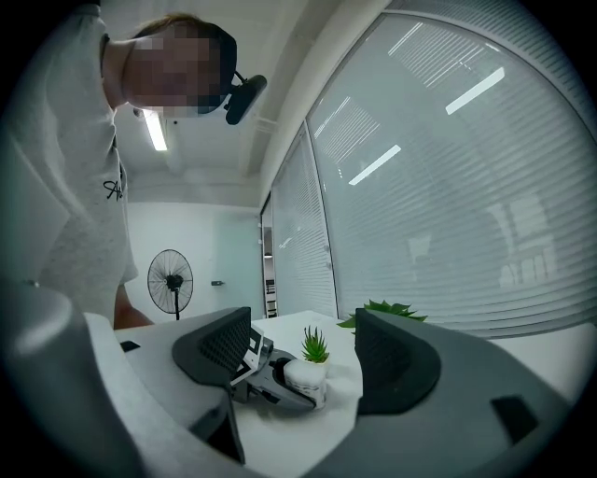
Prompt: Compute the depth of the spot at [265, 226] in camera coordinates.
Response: approximately 275.6 centimetres

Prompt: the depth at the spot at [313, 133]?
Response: approximately 94.6 centimetres

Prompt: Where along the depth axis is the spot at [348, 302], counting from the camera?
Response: approximately 64.0 centimetres

